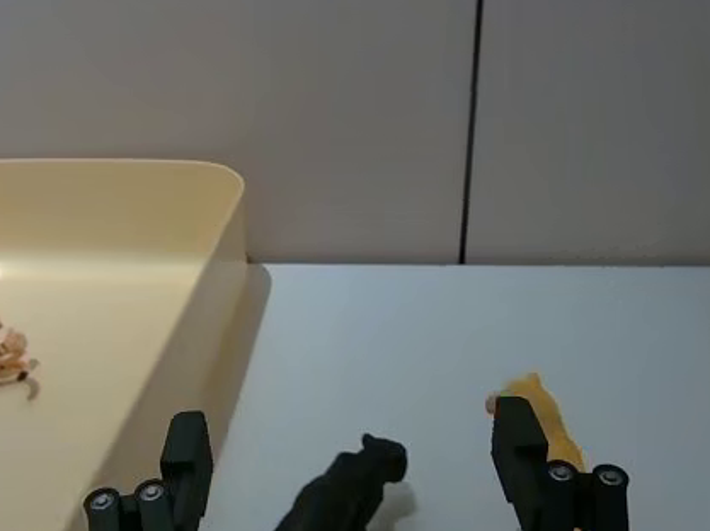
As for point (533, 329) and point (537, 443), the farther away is point (533, 329).
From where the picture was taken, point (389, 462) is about 31.3 cm away.
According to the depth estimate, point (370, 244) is 50.8 cm from the camera.
